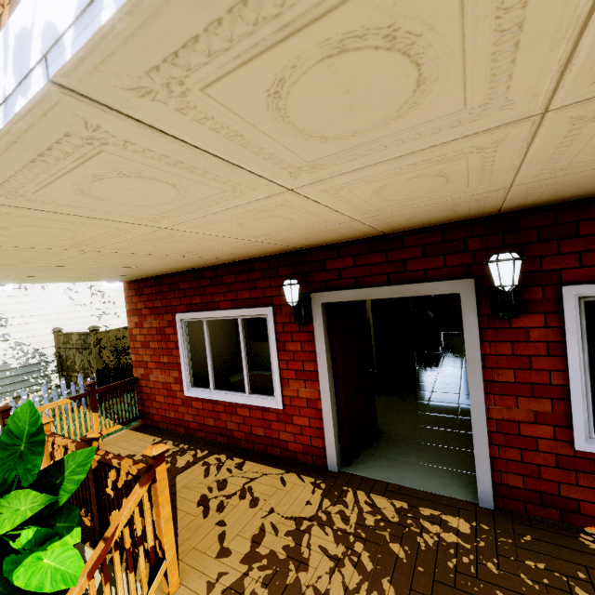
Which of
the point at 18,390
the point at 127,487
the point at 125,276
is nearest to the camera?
the point at 127,487

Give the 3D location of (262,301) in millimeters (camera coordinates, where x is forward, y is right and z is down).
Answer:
(4133, -484, 58)

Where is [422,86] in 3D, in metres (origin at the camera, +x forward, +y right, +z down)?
(0.79, 0.33, -0.56)

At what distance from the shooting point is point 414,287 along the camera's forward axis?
309cm

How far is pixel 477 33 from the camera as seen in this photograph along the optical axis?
63 centimetres

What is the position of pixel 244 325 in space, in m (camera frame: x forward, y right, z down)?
(8.11, -1.43, 0.77)

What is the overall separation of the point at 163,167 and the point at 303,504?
3465mm

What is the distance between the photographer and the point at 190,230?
2.13 meters

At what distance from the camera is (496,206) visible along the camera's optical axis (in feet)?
7.89

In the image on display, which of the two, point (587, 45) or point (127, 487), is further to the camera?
point (127, 487)

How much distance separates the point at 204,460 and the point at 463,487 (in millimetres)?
3313

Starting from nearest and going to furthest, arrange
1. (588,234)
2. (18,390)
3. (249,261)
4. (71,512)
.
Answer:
1. (71,512)
2. (588,234)
3. (249,261)
4. (18,390)

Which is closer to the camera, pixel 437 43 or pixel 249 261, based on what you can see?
pixel 437 43

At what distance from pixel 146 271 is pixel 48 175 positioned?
147 inches

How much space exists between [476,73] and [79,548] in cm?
471

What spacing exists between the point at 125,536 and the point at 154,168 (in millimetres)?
2509

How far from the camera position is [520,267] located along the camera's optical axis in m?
2.49

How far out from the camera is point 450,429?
4418 millimetres

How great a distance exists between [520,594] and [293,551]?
1.70 metres

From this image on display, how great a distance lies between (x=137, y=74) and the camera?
652 millimetres

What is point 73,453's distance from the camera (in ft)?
7.38

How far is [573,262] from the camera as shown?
248 centimetres

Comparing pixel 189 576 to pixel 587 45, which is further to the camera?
pixel 189 576
